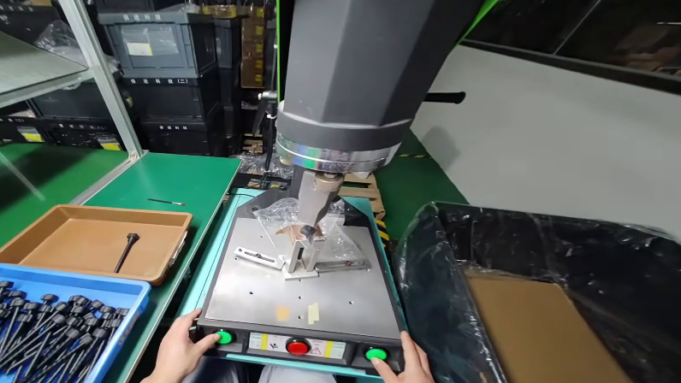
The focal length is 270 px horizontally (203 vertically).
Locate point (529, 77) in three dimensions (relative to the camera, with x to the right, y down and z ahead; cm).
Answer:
(106.4, -89.1, 217.6)

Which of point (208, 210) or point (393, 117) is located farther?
point (208, 210)

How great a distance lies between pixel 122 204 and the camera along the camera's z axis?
650 mm

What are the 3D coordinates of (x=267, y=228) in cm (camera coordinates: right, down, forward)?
(-18.4, 12.5, 67.2)

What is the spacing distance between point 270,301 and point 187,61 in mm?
1353

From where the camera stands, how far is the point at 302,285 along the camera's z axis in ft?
1.82

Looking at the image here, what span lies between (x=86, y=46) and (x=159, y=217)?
0.67 m

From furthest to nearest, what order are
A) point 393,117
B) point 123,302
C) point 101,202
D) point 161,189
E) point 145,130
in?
point 145,130 > point 161,189 > point 101,202 > point 123,302 > point 393,117

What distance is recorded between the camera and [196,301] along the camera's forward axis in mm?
521

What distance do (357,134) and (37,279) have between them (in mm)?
706

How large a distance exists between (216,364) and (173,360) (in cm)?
28.0

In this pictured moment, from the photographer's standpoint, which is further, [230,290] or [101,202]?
[101,202]

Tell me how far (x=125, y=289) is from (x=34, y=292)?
0.598 ft

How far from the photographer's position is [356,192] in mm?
1864

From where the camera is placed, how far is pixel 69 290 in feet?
1.25

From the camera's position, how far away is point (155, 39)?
3.435 feet

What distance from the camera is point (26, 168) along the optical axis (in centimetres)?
80.0

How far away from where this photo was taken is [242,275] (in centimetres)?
53.6

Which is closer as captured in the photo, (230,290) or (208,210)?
(230,290)

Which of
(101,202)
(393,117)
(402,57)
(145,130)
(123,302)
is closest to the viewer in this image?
(402,57)

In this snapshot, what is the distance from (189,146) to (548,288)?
168.8cm

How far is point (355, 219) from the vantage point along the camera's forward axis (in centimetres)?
79.7

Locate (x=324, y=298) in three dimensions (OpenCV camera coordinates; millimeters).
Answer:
(-29, 291, 540)
